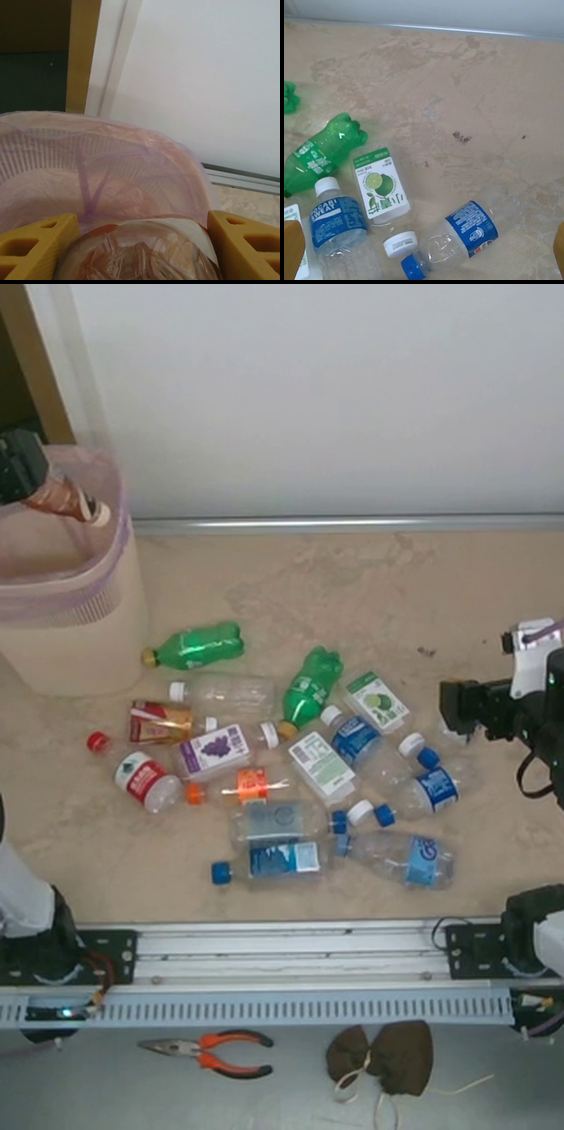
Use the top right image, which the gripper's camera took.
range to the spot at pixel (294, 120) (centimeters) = 46
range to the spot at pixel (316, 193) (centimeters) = 33
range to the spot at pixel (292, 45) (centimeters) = 58
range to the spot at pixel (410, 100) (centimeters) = 46
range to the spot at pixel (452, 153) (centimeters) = 39
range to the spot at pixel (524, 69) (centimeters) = 48
